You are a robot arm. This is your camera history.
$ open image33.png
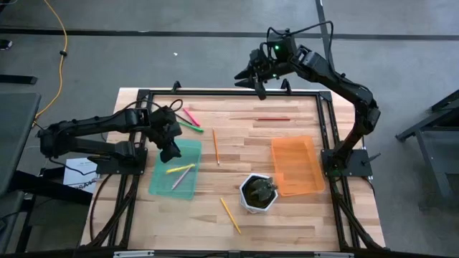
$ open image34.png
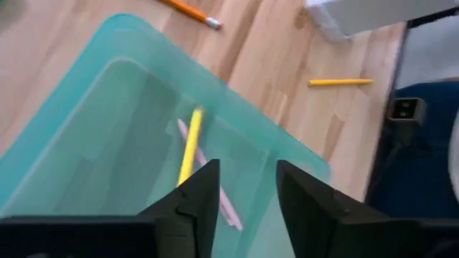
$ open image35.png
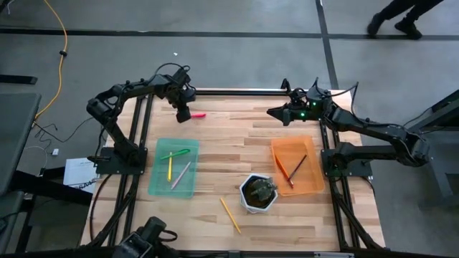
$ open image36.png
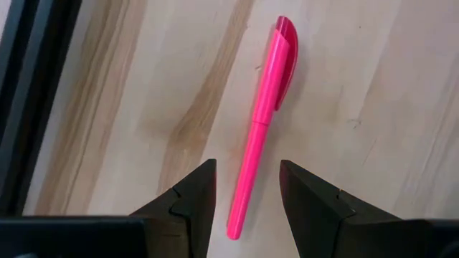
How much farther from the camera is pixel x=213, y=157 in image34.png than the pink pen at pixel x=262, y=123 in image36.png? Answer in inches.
4.7 inches.

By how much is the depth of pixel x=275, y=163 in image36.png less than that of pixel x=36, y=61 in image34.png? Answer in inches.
1.3 inches.

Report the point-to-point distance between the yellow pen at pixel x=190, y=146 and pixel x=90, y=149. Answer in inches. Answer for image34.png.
3.5 inches.

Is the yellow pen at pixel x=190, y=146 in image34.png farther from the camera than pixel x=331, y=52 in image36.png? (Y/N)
Y.

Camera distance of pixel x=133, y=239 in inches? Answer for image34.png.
1.4 inches.

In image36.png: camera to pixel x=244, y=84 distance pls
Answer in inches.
5.6 inches.

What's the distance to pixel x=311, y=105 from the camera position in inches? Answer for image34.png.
13.3 inches.

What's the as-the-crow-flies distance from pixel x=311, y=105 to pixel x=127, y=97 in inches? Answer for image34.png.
9.6 inches.

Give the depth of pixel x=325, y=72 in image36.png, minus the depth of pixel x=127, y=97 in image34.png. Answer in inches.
-2.7 inches.

